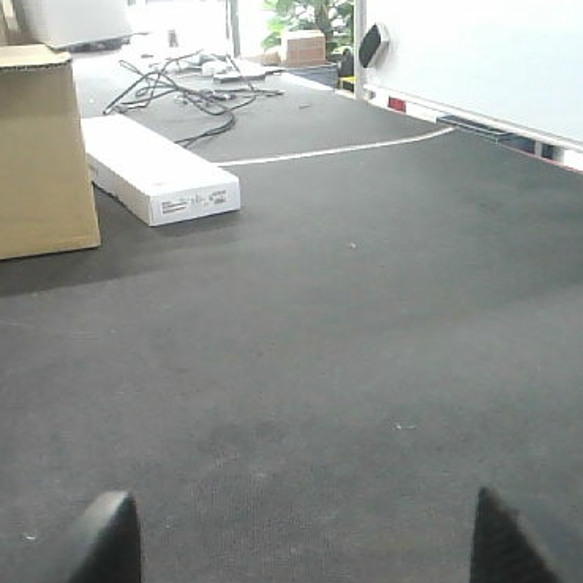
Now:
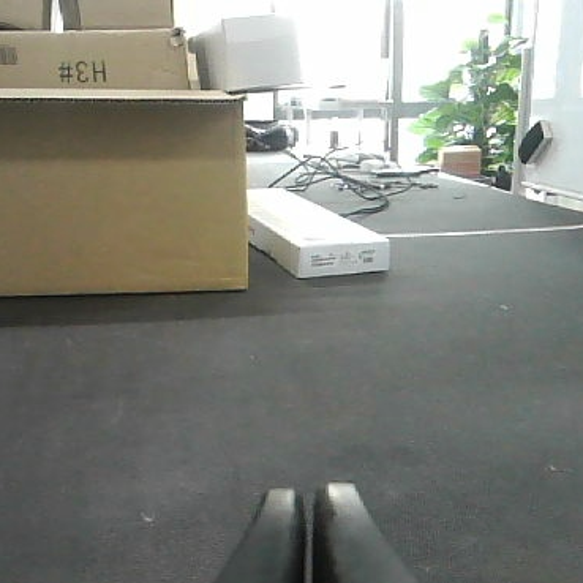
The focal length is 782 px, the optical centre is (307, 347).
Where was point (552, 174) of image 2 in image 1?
[391, 77]
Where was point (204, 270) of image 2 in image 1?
[52, 232]
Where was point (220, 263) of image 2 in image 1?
[68, 222]
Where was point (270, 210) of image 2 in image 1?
[114, 152]
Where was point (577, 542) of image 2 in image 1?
[420, 502]
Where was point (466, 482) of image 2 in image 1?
[325, 453]
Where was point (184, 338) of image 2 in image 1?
[40, 316]
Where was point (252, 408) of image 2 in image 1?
[119, 394]
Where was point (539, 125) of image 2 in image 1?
[376, 28]
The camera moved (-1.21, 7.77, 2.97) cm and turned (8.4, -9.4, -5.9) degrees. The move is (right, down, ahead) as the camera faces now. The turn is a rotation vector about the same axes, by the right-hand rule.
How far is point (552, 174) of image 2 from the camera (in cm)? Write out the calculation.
In image 1: (391, 77)
Lens distortion: small
With the camera's turn undone = (391, 77) rotated by (-8.4, 9.4, 5.9) degrees = (540, 210)
Shift in y = 210 − 174 = 36 px
Pixels from centre = 210 − 347 = -137 px
Depth = (focal length × move down − pixels from centre × move ahead) / shift = (782 × 7.77 − (-137) × 2.97) / 36 = (6076.14 − (-406.89)) / 36 = 6483.03 / 36 = 180.1 cm
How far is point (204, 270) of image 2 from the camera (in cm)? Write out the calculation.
In image 1: (52, 232)
Lens distortion: small
With the camera's turn undone = (52, 232) rotated by (-8.4, 9.4, 5.9) degrees = (197, 332)
Shift in y = 332 − 270 = 62 px
Pixels from centre = 332 − 347 = -15 px
Depth = (focal length × move down − pixels from centre × move ahead) / shift = (782 × 7.77 − (-15) × 2.97) / 62 = (6076.14 − (-44.55)) / 62 = 6120.69 / 62 = 98.7 cm
